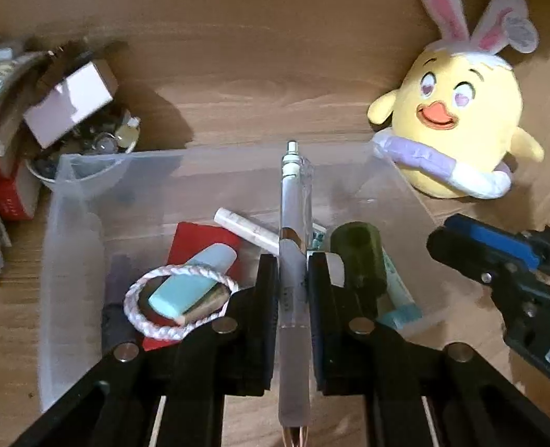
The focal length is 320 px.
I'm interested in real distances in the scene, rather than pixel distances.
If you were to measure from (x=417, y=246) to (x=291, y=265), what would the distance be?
155mm

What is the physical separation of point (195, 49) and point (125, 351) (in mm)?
275

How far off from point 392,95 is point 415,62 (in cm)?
5.5

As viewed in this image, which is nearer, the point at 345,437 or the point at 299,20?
the point at 345,437

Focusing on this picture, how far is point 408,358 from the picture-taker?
2.62 inches

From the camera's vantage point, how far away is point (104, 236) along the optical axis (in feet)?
0.780

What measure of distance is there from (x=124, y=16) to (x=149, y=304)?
0.233 meters

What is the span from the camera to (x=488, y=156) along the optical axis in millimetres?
270

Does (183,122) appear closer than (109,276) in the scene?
No

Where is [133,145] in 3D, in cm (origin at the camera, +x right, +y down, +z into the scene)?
(-11.8, -6.1, 24.1)

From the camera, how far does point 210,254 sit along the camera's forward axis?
20.8 cm

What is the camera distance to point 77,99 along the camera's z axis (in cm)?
19.2

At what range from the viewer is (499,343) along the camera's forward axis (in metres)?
0.237

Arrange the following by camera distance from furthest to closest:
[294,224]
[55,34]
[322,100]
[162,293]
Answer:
[322,100], [55,34], [162,293], [294,224]

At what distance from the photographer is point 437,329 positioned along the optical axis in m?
0.243

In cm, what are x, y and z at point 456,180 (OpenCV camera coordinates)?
(17.1, -3.7, 26.8)

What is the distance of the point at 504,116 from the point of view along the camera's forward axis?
251mm

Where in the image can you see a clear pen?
(295,263)
